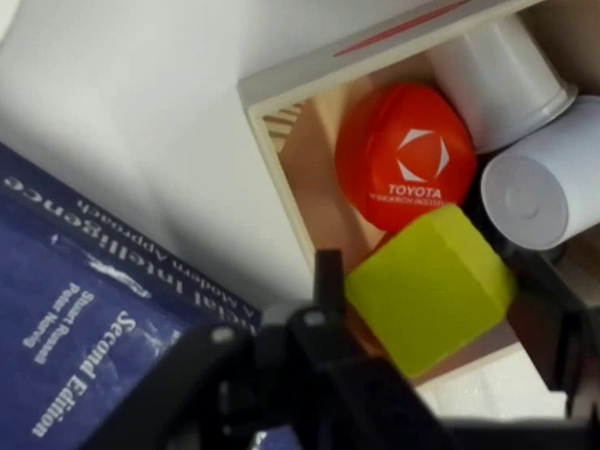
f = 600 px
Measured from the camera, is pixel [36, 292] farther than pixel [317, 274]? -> Yes
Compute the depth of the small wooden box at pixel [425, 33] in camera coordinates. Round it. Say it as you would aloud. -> Nineteen centimetres
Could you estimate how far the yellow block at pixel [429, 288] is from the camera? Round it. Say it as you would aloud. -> Fifteen centimetres
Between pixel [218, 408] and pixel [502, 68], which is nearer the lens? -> Pixel [218, 408]
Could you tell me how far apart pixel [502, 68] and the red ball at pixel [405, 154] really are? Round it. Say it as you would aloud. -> Five centimetres
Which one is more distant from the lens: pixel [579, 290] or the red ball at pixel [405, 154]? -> Pixel [579, 290]
